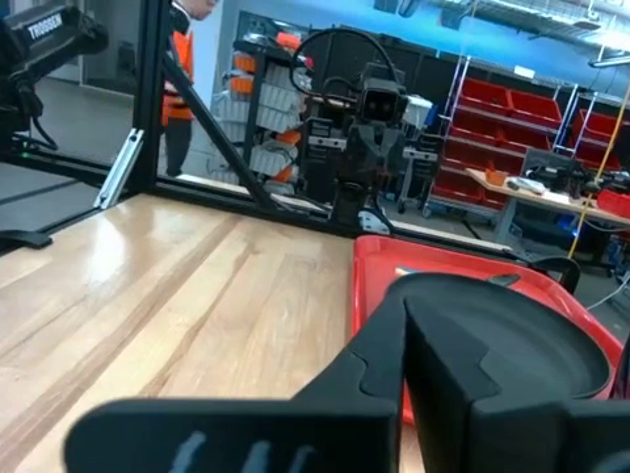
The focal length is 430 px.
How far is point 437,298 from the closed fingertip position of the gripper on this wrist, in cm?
44.2

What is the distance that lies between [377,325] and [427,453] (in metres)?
0.026

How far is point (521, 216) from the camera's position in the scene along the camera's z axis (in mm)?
2832

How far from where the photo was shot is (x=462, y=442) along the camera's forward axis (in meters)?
0.059

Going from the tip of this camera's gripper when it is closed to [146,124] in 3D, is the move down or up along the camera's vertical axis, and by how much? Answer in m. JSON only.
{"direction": "up", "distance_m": 0.196}

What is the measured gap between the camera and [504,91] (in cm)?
344.5

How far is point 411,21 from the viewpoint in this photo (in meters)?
4.187

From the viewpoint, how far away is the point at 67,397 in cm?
30.0

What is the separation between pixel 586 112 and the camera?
3454mm

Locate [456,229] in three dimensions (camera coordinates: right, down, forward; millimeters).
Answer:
(1211, -61, 3518)

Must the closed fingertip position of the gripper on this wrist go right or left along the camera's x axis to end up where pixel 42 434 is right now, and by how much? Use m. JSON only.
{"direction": "left", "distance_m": 0.185}

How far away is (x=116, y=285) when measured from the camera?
1.461ft

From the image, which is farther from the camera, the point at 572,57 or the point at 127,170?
the point at 572,57

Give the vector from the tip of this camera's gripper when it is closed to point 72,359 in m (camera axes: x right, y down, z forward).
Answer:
(-0.202, 0.074, 0.229)

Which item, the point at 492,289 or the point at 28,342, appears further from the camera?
the point at 492,289

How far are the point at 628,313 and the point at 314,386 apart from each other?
3355 millimetres

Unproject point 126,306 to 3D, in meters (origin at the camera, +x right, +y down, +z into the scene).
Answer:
(-0.174, 0.066, 0.413)

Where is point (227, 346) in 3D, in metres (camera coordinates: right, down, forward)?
(-0.076, 0.097, 0.383)

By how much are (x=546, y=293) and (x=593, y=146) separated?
11.947ft

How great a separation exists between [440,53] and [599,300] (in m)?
2.357

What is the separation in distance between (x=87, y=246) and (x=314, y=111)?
1.044 feet

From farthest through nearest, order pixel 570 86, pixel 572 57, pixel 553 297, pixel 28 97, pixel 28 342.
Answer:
1. pixel 572 57
2. pixel 570 86
3. pixel 28 97
4. pixel 553 297
5. pixel 28 342

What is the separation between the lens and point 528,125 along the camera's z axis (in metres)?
3.460

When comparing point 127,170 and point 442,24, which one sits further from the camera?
point 442,24

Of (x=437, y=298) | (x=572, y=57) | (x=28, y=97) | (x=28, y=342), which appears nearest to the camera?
(x=28, y=342)

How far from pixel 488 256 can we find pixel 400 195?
2.979 m

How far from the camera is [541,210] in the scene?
9.275ft
